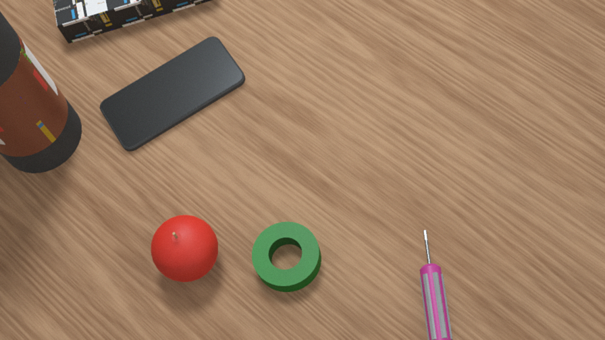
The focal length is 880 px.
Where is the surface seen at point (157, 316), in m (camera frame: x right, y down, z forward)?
(-0.138, 0.139, 0.840)

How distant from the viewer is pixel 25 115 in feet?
2.744

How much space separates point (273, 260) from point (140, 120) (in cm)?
21.3

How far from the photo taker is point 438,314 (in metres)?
0.784

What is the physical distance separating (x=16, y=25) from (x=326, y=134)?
0.392 metres

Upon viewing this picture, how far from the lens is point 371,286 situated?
825 mm

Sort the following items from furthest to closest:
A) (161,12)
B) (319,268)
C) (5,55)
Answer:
(161,12)
(319,268)
(5,55)

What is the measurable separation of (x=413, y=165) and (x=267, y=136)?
15.3 cm

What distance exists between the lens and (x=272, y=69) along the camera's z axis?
94.1cm

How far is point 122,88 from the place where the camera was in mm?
948

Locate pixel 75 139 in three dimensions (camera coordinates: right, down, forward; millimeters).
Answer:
(-238, -32, 925)

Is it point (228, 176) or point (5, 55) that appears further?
point (228, 176)

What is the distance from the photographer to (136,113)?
931mm

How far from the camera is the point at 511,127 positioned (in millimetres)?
875

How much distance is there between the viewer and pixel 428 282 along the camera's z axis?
0.799m

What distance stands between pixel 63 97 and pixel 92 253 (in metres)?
0.163

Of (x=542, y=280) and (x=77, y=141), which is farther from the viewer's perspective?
(x=77, y=141)

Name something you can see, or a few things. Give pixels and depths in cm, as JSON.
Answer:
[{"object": "phone", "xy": [171, 93], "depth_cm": 93.6}]
